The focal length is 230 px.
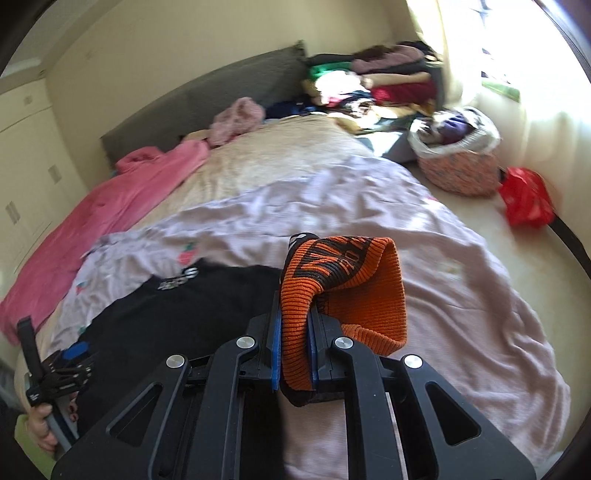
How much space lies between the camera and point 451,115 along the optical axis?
907mm

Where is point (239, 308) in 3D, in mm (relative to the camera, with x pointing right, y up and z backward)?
(-79, -95, -312)

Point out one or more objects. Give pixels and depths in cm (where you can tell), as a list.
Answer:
- floral basket (458, 173): 95.9 cm
- red bag (526, 201)

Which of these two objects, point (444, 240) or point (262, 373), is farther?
point (444, 240)

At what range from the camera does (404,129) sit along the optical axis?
4.100 feet

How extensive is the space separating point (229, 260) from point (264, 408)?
0.267 metres

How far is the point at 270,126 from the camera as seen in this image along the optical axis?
1372 millimetres

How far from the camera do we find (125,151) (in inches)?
64.76

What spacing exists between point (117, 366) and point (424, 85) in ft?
6.305

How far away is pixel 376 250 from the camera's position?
108 mm

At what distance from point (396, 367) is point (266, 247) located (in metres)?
0.345

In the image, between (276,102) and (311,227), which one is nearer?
(311,227)

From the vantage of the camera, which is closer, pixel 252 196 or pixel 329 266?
pixel 329 266

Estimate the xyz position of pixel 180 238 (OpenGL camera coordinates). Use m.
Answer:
(-0.276, 0.011, -0.507)

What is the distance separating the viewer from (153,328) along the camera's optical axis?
12.64 inches

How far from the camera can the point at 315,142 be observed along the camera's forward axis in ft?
2.766

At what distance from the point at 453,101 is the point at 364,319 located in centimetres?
161.1

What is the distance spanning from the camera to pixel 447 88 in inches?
38.38
